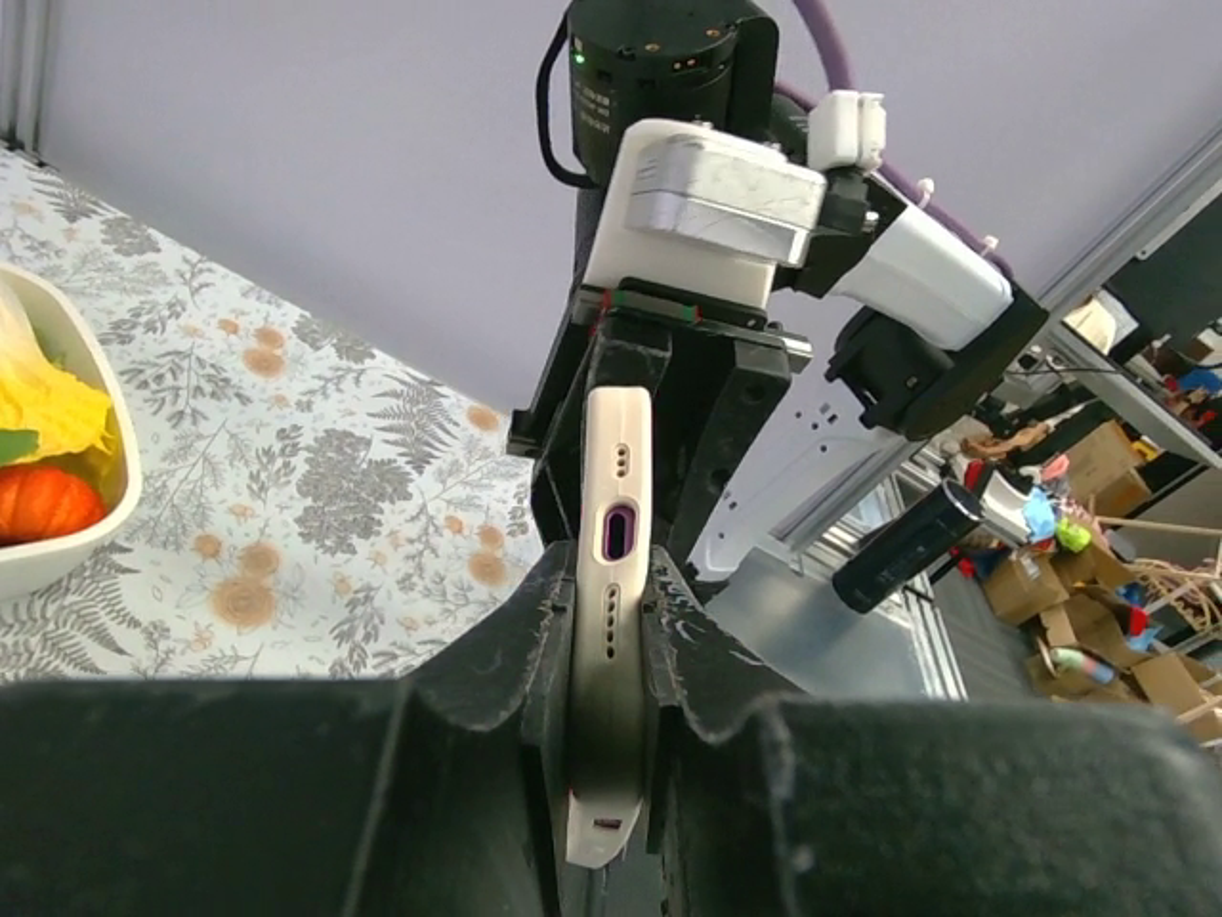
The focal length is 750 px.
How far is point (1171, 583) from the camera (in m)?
3.57
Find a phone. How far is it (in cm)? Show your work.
Location: (617, 469)
Opposite edges: (603, 864), (615, 389)
Size in the image = sqrt((615 - 603)**2 + (864 - 389)**2) = 475 px
Real size ~ 8.0 cm
Depth = focal length * real size / size in the image = 750 * 8.0 / 475 = 12.6 cm
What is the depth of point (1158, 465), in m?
4.11
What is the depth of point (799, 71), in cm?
67.1
